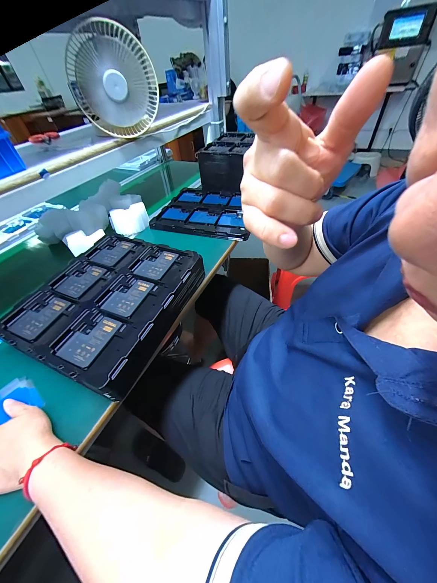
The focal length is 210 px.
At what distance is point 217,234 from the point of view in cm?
61.8

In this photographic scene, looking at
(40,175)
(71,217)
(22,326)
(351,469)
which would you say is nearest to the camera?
(351,469)

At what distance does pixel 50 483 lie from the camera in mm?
235

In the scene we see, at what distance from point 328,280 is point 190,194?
688 millimetres

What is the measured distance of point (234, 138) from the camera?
0.846m

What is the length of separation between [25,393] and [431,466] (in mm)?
502

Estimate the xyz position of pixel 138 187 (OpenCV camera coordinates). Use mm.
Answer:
(-377, -491, 1001)

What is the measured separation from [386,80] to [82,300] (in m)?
0.489

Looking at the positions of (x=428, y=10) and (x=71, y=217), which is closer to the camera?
(x=71, y=217)

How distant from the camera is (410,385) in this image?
118 millimetres

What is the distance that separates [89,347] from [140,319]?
0.089m

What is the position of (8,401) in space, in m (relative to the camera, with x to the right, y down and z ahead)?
(-0.330, 0.172, 0.333)

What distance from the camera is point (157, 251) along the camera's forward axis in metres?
0.509

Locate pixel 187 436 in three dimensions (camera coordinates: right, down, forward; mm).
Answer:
(-62, 287, 418)

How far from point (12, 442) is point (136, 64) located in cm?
76.8

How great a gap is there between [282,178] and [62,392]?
448 mm

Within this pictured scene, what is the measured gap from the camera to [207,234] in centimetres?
62.5

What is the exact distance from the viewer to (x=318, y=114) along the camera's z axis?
2088mm

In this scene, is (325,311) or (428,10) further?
(428,10)

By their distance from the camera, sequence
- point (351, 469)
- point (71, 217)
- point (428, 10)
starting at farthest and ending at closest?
1. point (428, 10)
2. point (71, 217)
3. point (351, 469)

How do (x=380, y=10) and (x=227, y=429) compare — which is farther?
(x=380, y=10)

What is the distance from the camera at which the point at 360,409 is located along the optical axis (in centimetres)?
14.9

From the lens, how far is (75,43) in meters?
0.464
